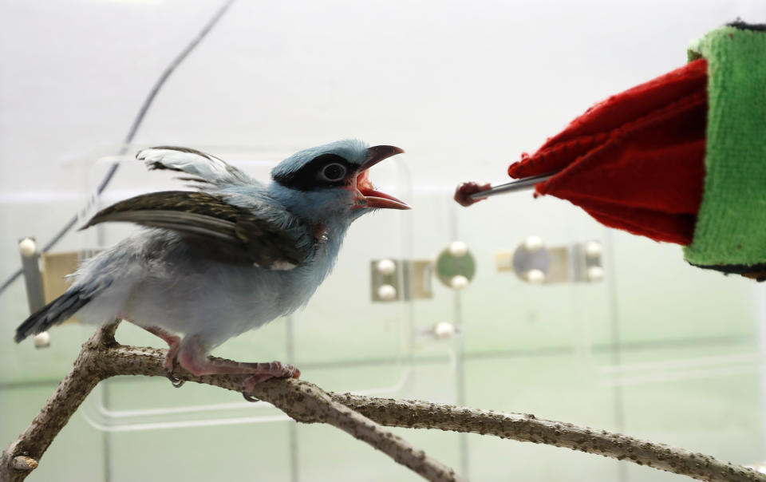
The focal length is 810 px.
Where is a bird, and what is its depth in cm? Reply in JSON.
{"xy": [222, 251], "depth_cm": 30.4}
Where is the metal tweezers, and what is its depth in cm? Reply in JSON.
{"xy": [513, 186], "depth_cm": 29.3}
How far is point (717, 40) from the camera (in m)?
0.28
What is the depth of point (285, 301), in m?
0.32
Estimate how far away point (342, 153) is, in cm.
32.7
